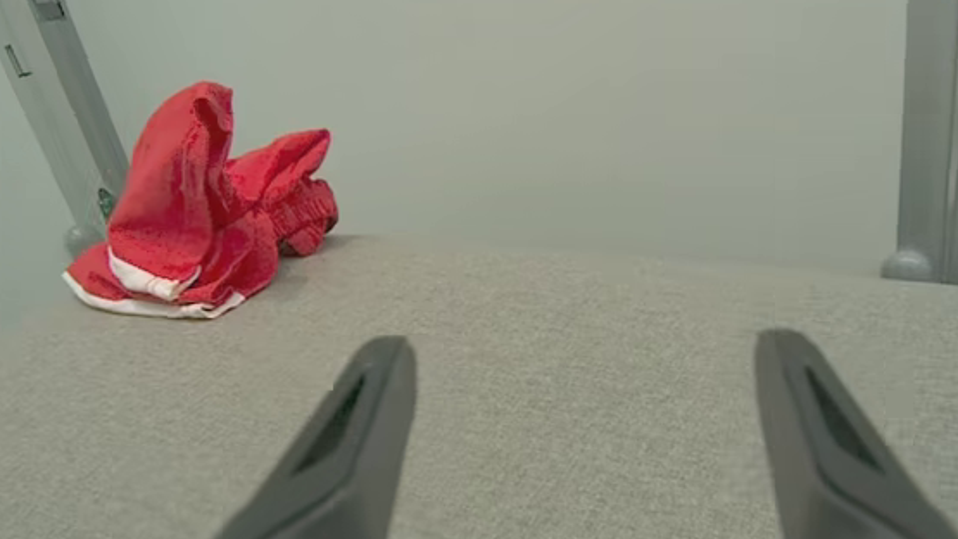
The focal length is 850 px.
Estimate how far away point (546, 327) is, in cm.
41.1
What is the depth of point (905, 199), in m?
0.680
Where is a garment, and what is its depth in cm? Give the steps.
Pixel: (199, 206)
Edges: (128, 170), (280, 261)
Size in the image = √((280 - 128)² + (261 - 170)²) = 177 px
Real size ≈ 9.8 cm
Distance from the camera = focal length × real size / size in the image = 850 × 9.8 / 177 = 47.1 cm
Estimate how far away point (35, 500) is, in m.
0.353
